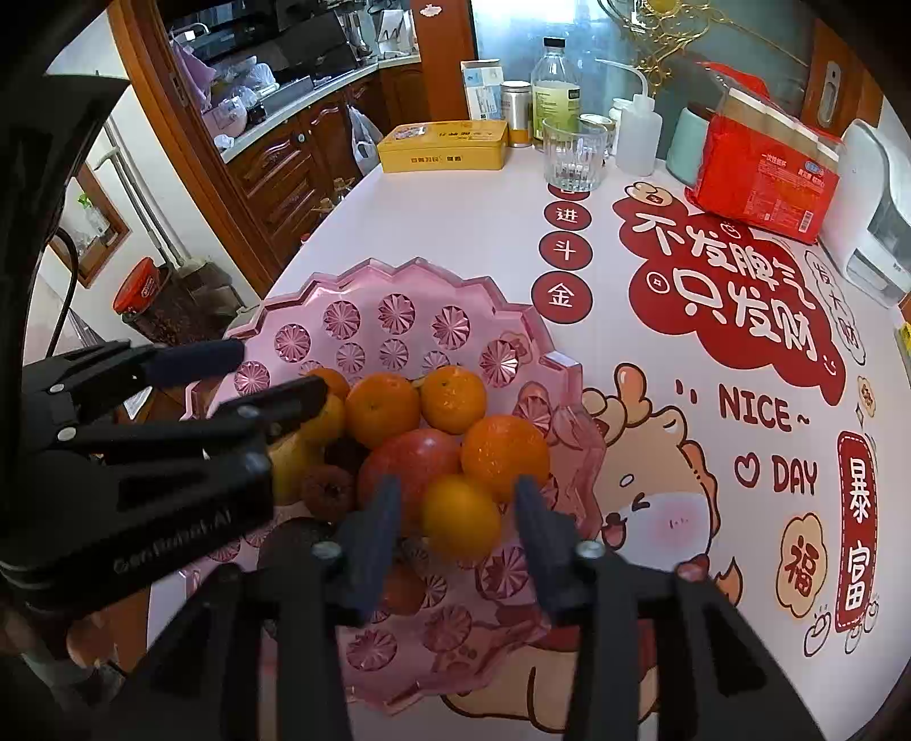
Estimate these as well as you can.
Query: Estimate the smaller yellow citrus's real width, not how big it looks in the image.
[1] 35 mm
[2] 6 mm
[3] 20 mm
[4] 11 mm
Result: 1
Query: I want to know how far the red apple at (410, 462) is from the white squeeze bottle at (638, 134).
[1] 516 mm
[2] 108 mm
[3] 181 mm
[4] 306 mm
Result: 1
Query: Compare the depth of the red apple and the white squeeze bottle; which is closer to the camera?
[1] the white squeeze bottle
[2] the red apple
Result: 2
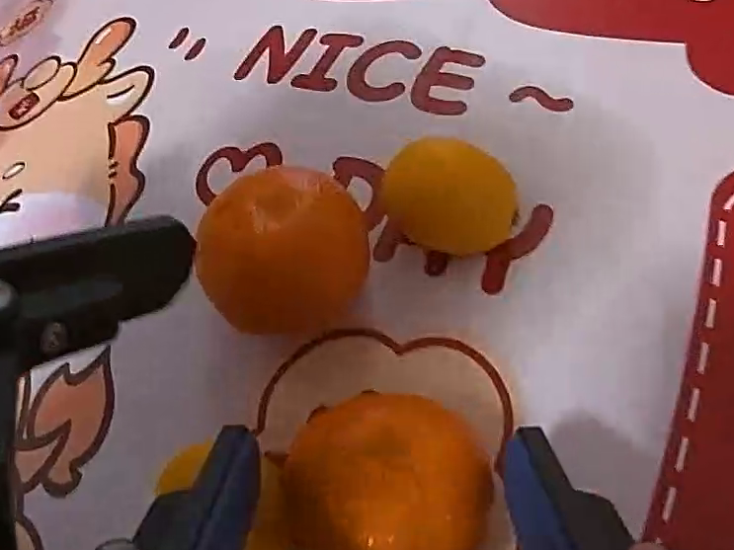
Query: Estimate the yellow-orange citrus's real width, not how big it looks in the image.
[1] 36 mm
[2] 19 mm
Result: 1
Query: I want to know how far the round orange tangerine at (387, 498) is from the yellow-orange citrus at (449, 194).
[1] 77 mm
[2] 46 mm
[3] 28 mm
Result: 1
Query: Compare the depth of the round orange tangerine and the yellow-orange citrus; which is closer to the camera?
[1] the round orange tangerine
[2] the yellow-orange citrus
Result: 1
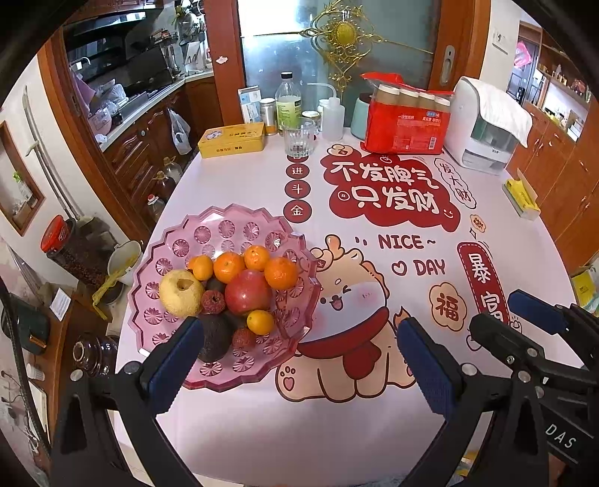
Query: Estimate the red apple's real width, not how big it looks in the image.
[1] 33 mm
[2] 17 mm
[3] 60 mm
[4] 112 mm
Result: 3
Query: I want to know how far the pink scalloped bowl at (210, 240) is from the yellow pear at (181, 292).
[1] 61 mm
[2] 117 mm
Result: 2
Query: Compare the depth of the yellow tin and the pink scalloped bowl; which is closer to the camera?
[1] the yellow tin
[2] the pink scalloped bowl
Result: 2
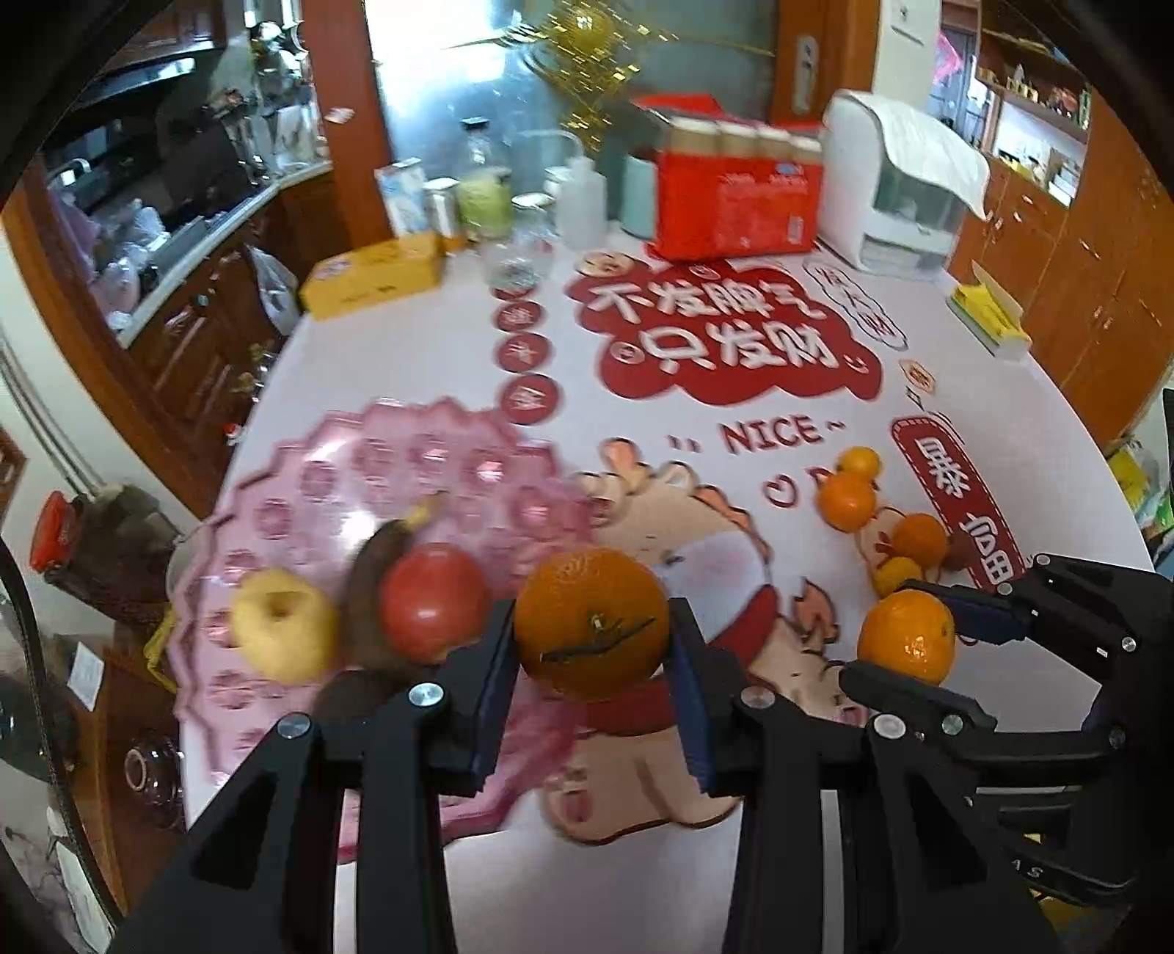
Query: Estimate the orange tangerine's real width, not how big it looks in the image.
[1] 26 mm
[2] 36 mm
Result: 2
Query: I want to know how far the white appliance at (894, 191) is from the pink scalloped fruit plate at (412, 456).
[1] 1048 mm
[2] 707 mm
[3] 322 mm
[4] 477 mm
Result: 2
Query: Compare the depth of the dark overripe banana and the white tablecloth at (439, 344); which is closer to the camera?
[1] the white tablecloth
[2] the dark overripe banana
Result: 2
